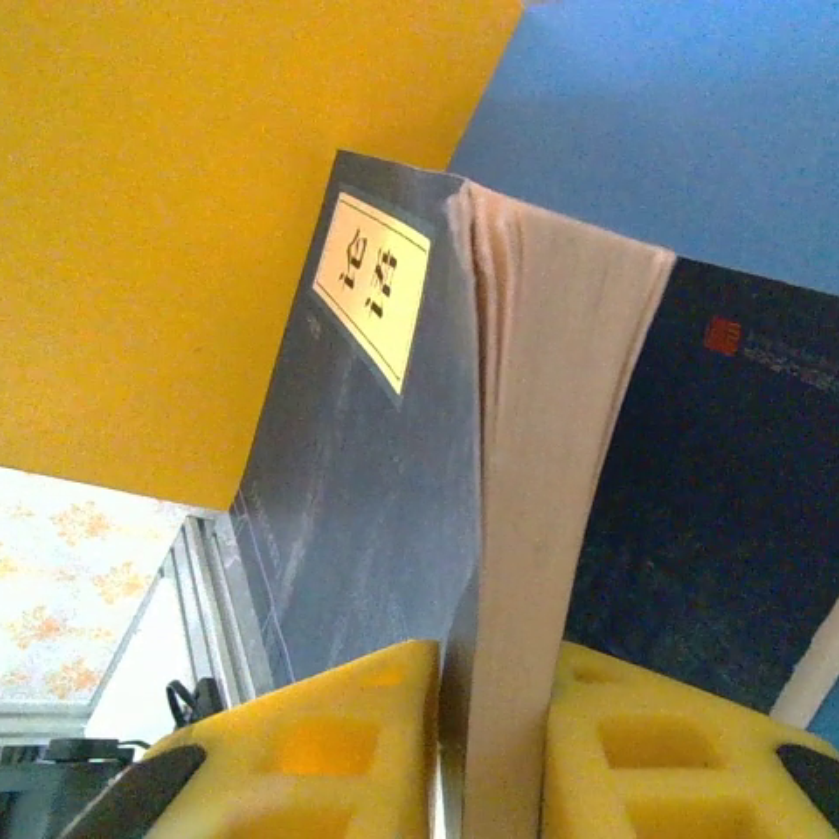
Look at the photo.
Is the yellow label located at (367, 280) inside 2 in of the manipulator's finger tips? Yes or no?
no
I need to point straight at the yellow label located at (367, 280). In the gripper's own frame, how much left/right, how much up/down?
left: 1.1 in, then up: 1.2 in
